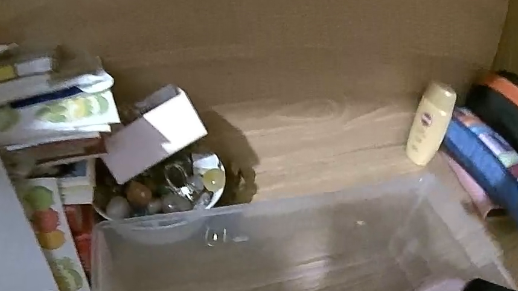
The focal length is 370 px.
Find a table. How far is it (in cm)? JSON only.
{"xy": [329, 144], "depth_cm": 39.3}
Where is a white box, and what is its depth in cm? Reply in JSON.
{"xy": [157, 135], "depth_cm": 24.6}
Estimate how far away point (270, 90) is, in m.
0.331
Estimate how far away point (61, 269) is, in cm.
23.9
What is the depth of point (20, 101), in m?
0.198
